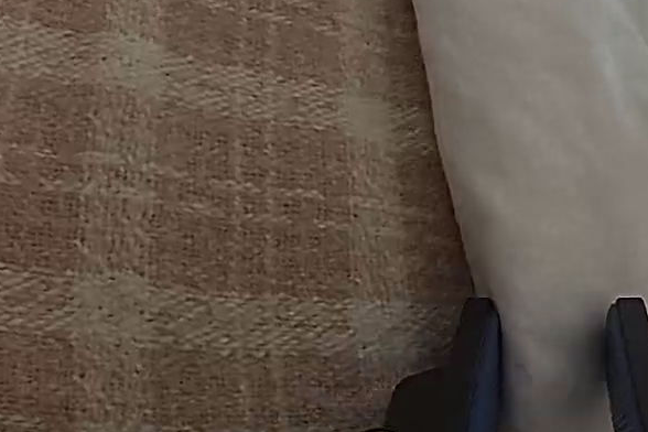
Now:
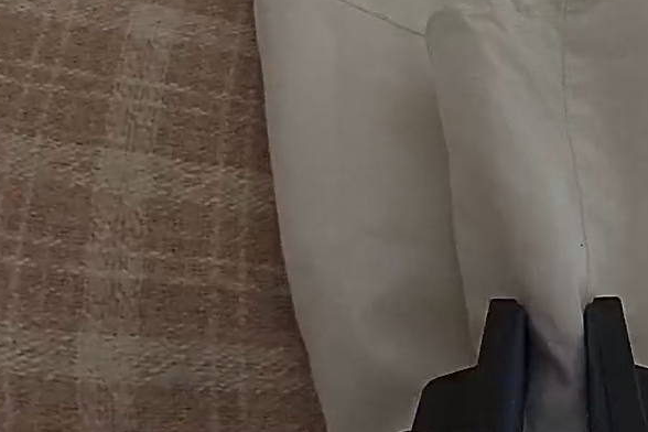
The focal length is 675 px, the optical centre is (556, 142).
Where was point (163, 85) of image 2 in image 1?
out of view
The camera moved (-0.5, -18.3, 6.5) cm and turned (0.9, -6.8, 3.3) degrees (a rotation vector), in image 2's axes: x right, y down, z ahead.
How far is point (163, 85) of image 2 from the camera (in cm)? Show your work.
Same point in image 1: out of view, so can't triangulate
Estimated depth ~ 12.8 cm
